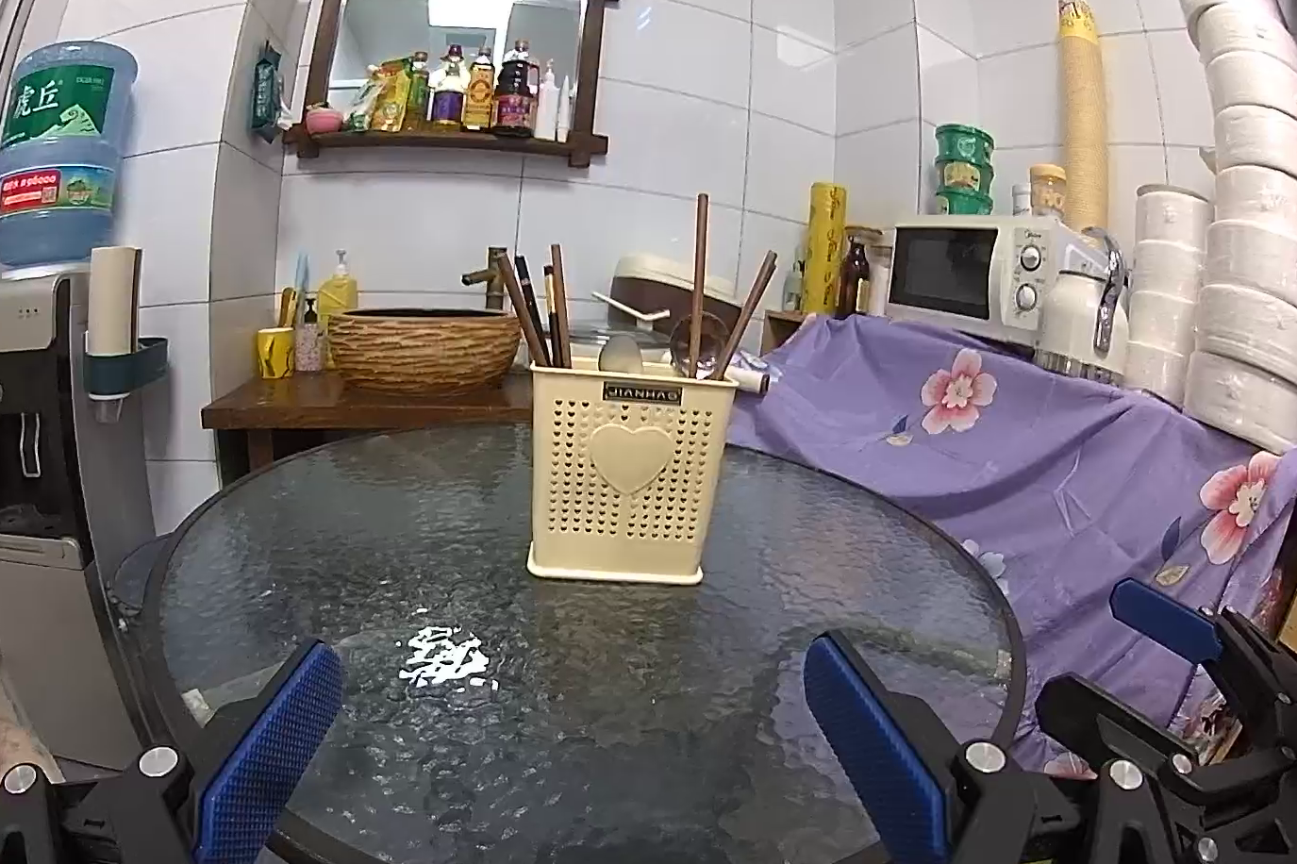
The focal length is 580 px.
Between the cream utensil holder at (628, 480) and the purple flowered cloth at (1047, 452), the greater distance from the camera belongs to the purple flowered cloth.
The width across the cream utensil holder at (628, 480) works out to 131 millimetres.
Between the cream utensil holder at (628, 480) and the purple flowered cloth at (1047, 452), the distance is 677 millimetres.
